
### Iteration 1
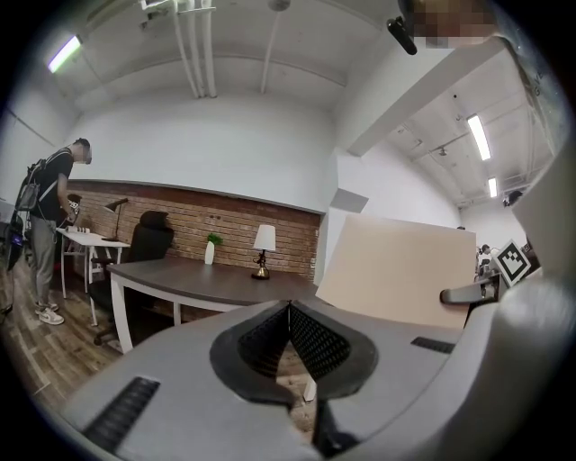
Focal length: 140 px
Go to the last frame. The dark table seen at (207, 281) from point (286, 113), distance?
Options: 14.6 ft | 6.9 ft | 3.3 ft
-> 6.9 ft
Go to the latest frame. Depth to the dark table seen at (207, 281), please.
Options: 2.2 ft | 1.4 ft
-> 2.2 ft

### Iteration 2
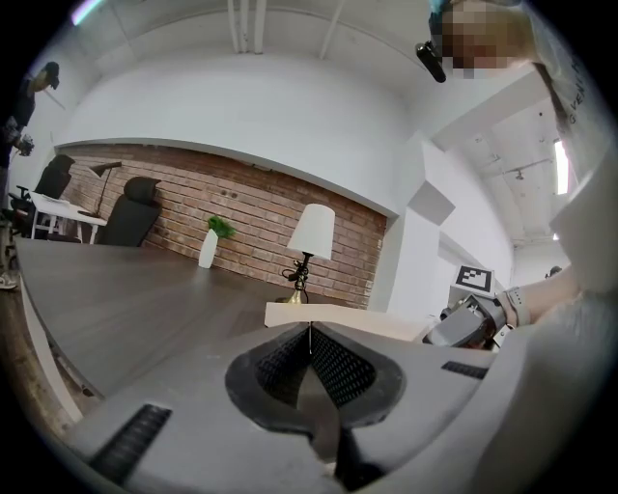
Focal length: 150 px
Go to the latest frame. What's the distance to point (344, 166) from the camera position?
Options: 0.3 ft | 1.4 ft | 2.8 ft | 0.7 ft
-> 2.8 ft
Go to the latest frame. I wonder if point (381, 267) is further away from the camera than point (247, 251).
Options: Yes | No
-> Yes
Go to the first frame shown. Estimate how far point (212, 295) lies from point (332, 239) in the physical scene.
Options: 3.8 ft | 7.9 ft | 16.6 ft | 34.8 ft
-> 3.8 ft
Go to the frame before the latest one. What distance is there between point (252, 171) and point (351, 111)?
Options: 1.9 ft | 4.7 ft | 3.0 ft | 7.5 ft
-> 4.7 ft
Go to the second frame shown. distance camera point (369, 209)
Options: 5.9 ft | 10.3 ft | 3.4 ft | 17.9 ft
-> 3.4 ft
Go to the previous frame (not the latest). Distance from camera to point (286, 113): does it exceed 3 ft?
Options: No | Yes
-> Yes
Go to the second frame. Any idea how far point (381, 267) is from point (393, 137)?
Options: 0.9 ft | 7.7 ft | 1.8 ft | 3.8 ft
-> 3.8 ft
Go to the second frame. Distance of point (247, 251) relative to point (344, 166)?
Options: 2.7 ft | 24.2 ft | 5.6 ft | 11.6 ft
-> 2.7 ft
